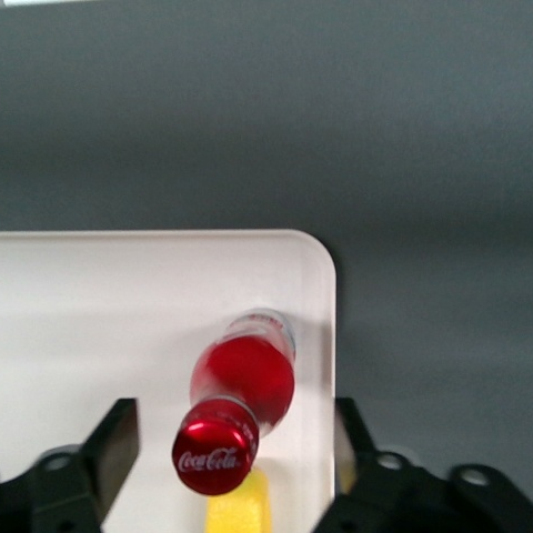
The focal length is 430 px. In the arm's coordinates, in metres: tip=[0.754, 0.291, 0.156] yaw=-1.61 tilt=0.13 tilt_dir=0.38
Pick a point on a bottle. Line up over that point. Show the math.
Bottle: at (243, 372)
Where the gripper would land: (230, 414)
Gap right in the image ≈ 0.002 m
Gap up in the image ≈ 0.006 m
Image right, in the arm's axes = (cos(yaw), sin(yaw)) = (cos(-1.61), sin(-1.61)) = (-0.039, -0.999)
Image up, in the arm's axes = (-sin(yaw), cos(yaw)) = (0.999, -0.039)
Move = gap right * image right + gap up * image up = 0.002 * (-0.039, -0.999) + 0.006 * (0.999, -0.039) = (0.006, -0.002) m
Goal = tip + move = (0.754, 0.291) + (0.006, -0.002) = (0.760, 0.289) m
Distance to move = sqrt(0.006^2 + (-0.002)^2) = 0.006 m
Lined up to begin with (within 0.02 m)? 0.006 < 0.02, so yes
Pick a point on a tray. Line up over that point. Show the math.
Tray: at (26, 330)
Where the gripper would land: (230, 414)
Gap right in the image ≈ -0.175 m
Gap up in the image ≈ 0.007 m
Image right, in the arm's axes = (cos(yaw), sin(yaw)) = (cos(-1.61), sin(-1.61)) = (-0.039, -0.999)
Image up, in the arm's axes = (-sin(yaw), cos(yaw)) = (0.999, -0.039)
Move = gap right * image right + gap up * image up = -0.175 * (-0.039, -0.999) + 0.007 * (0.999, -0.039) = (0.014, 0.175) m
Goal = tip + move = (0.754, 0.291) + (0.014, 0.175) = (0.768, 0.466) m
Distance to move = sqrt(0.014^2 + 0.175^2) = 0.176 m
Lined up to begin with (within 0.02 m)? 0.176 >= 0.02, so no
